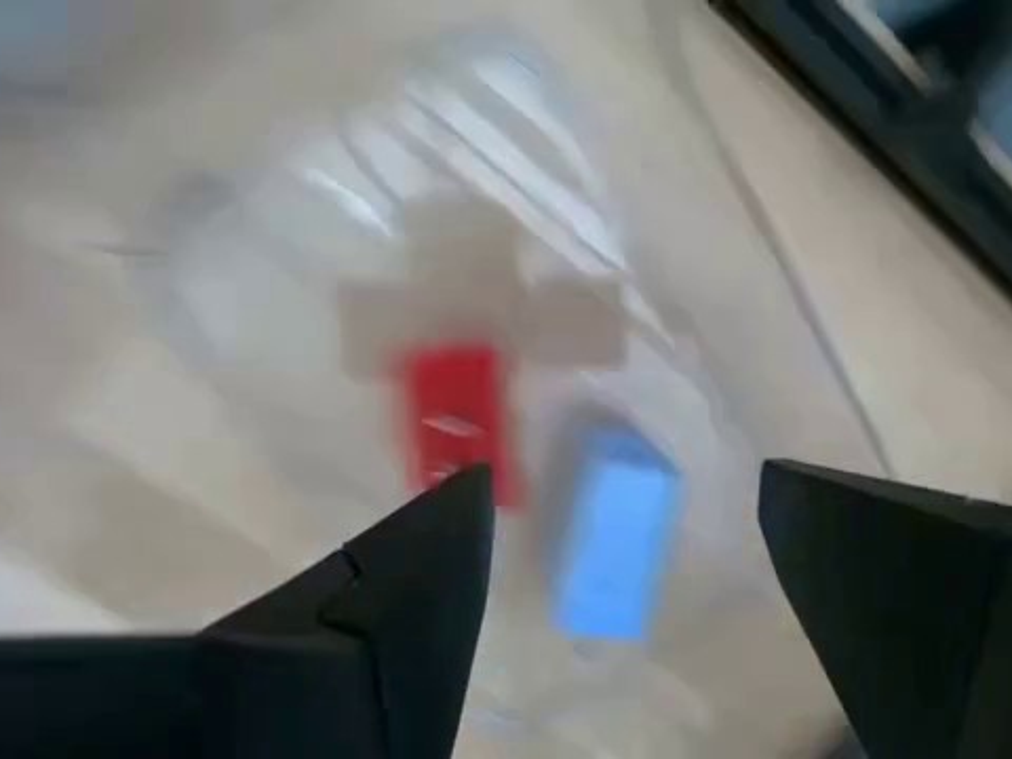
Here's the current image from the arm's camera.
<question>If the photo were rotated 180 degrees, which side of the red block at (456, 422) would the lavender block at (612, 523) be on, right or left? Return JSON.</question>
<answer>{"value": "left"}</answer>
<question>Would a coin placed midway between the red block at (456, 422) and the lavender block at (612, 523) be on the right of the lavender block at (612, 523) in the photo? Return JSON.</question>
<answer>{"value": "no"}</answer>
